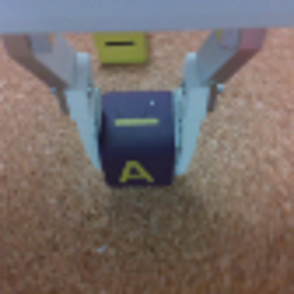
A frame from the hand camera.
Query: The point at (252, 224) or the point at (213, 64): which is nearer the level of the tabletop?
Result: the point at (252, 224)
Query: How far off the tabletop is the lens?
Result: roughly 19.2 cm
